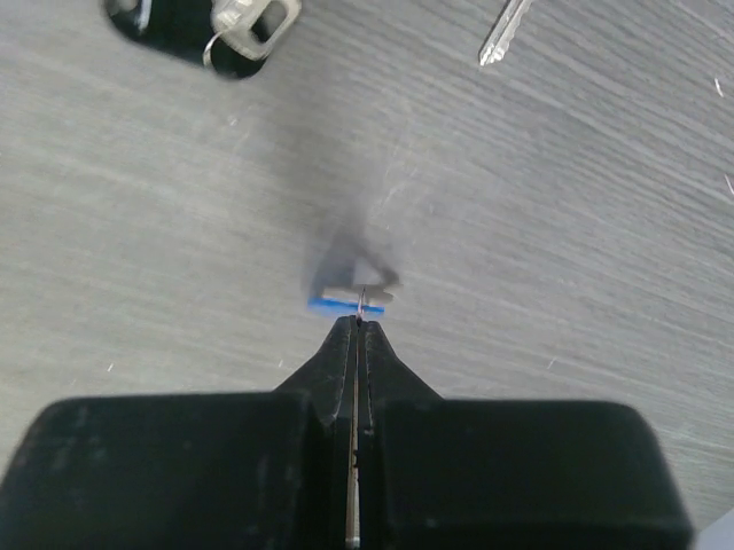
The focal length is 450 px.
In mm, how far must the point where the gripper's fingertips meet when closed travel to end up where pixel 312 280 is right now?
50

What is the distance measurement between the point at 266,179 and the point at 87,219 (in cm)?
6.8

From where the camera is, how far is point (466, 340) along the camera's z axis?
221 millimetres

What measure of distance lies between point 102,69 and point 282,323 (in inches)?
4.54

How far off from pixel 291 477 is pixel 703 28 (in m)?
0.20

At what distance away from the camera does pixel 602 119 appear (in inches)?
6.76

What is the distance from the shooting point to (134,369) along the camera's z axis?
0.667 ft

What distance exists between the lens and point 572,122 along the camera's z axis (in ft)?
0.56

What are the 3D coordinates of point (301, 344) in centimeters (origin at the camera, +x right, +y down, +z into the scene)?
(-3.1, 3.2, 20.9)

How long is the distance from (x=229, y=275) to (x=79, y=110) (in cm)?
7.7

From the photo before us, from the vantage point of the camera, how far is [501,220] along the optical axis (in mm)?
189

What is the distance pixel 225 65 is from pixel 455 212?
100 mm

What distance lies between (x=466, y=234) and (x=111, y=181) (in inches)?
5.41

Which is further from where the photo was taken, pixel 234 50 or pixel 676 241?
pixel 676 241

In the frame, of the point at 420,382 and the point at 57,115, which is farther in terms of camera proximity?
the point at 57,115

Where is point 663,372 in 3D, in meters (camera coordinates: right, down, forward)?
(0.169, 0.057, 0.256)

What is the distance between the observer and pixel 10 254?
16.8 centimetres

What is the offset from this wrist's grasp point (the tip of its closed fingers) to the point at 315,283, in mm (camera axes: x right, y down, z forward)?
(-20, -14, 43)

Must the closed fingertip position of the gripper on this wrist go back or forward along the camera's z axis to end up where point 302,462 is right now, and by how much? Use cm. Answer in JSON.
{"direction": "back", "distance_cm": 10.8}

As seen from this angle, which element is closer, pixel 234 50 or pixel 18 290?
pixel 234 50

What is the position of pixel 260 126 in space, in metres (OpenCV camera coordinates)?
(-0.038, -0.052, 0.156)

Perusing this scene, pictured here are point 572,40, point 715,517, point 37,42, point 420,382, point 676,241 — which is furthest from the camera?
point 715,517

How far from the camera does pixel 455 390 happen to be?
0.785ft

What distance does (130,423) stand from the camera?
0.108 feet

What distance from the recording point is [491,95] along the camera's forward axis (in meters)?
0.16

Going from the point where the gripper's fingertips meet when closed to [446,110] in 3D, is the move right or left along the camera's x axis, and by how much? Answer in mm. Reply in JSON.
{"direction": "right", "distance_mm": 31}

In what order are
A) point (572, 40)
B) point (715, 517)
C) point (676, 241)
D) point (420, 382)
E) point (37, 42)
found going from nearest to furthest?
point (420, 382), point (37, 42), point (572, 40), point (676, 241), point (715, 517)
